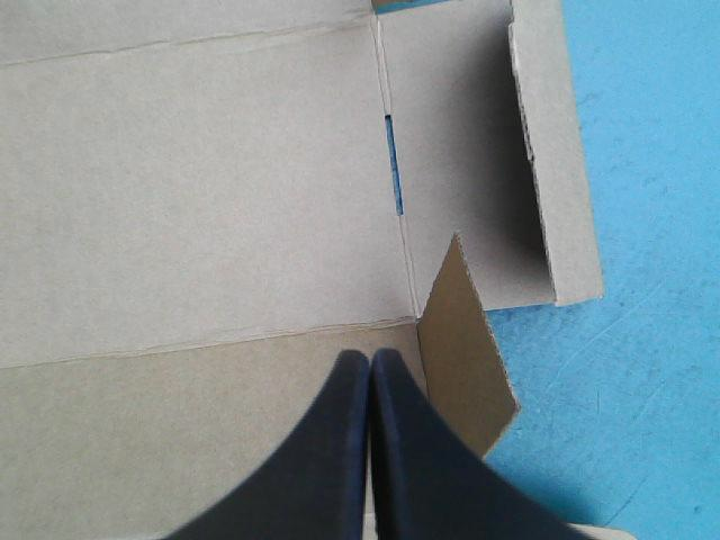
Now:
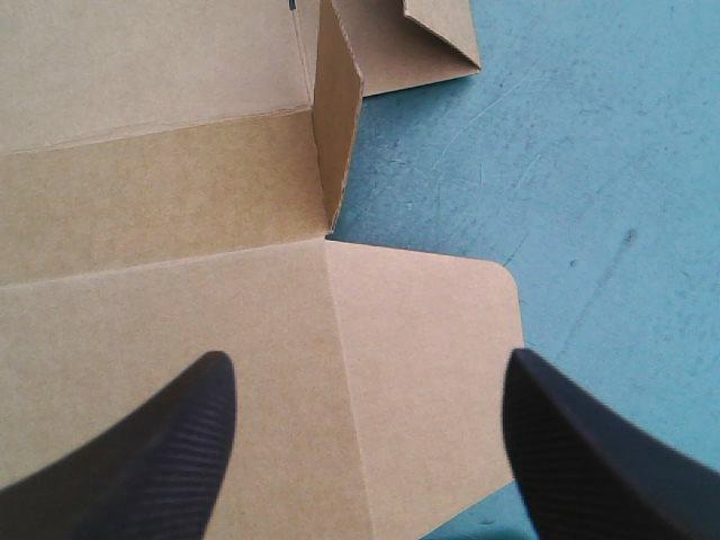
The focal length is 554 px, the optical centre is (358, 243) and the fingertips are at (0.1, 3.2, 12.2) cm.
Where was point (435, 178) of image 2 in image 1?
[549, 404]
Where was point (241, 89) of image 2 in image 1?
[343, 296]
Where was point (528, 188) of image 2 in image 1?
[650, 421]
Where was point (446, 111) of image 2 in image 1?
[561, 330]
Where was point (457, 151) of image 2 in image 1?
[573, 374]
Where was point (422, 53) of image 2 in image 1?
[539, 272]
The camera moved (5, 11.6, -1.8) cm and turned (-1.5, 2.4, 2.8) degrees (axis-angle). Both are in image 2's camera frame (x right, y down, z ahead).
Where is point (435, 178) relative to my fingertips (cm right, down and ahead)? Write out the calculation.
Match in image 1: (549, 404)
Lens distortion: small
With the camera's turn undone = (549, 404) rotated by (1.5, -2.4, -2.8) degrees = (529, 378)
Shift in y = 378 − 178 = 200 px
Pixels from centre = 378 − 243 = 135 px
Depth = (focal length × move down − pixels from centre × move ahead) / shift = (554 × 11.6 − 135 × (-1.8)) / 200 = (6426.4 − (-243)) / 200 = 6669.4 / 200 = 33.3 cm
Right of the camera = (x − centre x) × depth / focal length = (435 − 358) × 33.3 / 554 = 4.6 cm
Down from the camera = (y − centre y) × depth / focal length = (178 − 243) × 33.3 / 554 = -3.9 cm
Offset = (right, down, depth) − fingertips = (4.6, -3.9, 33.3) − (0.1, 3.2, 12.2) = (4.5, -7.1, 21.1) cm
If I closed now, would that point be between the fingertips? no
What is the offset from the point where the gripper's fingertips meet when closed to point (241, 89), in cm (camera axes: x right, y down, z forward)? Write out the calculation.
Match in image 1: (343, 296)
Lens distortion: small
With the camera's turn undone = (343, 296) rotated by (1.5, -2.4, -2.8) degrees = (322, 283)
Shift in y = 283 − 89 = 194 px
Pixels from centre = 283 − 243 = 40 px
Depth = (focal length × move down − pixels from centre × move ahead) / shift = (554 × 11.6 − 40 × (-1.8)) / 194 = (6426.4 − (-72)) / 194 = 6498.4 / 194 = 33.5 cm
Right of the camera = (x − centre x) × depth / focal length = (241 − 358) × 33.5 / 554 = -7.1 cm
Down from the camera = (y − centre y) × depth / focal length = (89 − 243) × 33.5 / 554 = -9.3 cm
Offset = (right, down, depth) − fingertips = (-7.1, -9.3, 33.5) − (0.1, 3.2, 12.2) = (-7.2, -12.5, 21.3) cm
If I closed now, would that point be between the fingertips? no
